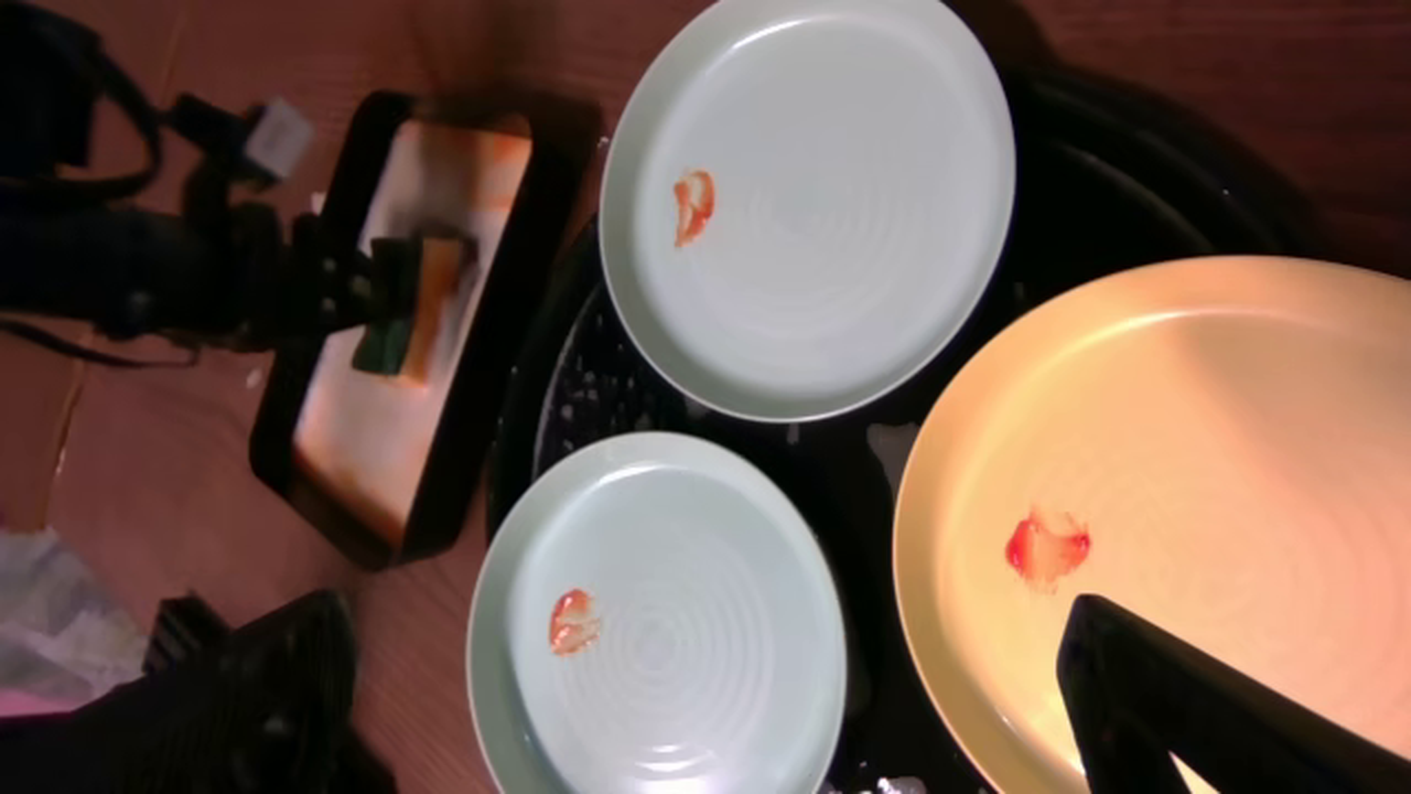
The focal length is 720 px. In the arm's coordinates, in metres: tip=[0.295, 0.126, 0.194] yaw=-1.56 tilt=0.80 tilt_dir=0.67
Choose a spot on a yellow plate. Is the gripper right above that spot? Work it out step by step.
Yellow plate: at (1191, 442)
Going straight down, the gripper lands at: (990, 572)
Error right in the image ≈ 0.064 m
Error up in the image ≈ 0.042 m
Image right, in the arm's axes = (cos(yaw), sin(yaw)) = (cos(-1.56), sin(-1.56)) = (0.011, -1.000)
Image up, in the arm's axes = (-sin(yaw), cos(yaw)) = (1.000, 0.011)
Move = error right * image right + error up * image up = 0.064 * (0.011, -1.000) + 0.042 * (1.000, 0.011) = (0.043, -0.064) m
Goal = tip + move = (0.295, 0.126) + (0.043, -0.064) = (0.338, 0.062) m
Length of the move = sqrt(0.043^2 + (-0.064)^2) = 0.077 m
Lined up (within 0.02 m)? 0.077 >= 0.02, so no
